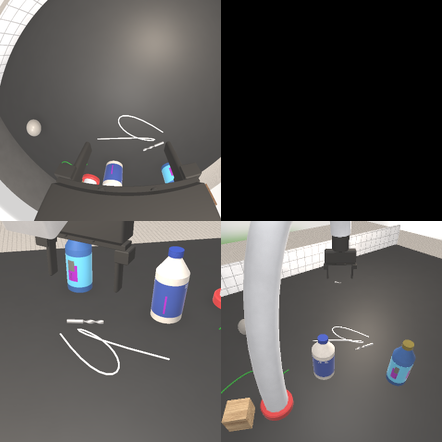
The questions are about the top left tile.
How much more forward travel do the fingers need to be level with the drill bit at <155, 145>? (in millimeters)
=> 194 mm
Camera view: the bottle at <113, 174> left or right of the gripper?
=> left
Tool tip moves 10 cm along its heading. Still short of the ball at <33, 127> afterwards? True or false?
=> true
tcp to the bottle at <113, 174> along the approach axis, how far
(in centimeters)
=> 13.1 cm
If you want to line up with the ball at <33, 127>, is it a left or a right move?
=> left
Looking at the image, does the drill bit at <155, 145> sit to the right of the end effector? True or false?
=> true
